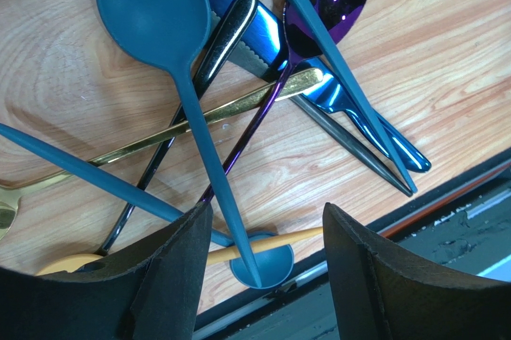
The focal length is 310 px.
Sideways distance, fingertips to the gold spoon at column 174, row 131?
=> left: 44mm
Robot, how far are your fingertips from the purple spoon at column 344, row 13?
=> 100mm
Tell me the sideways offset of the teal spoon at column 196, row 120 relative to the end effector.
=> left: 32mm
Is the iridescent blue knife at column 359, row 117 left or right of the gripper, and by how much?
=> right: 54mm
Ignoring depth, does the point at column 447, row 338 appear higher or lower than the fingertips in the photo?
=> lower
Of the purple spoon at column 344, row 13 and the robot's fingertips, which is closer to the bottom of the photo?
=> the robot's fingertips
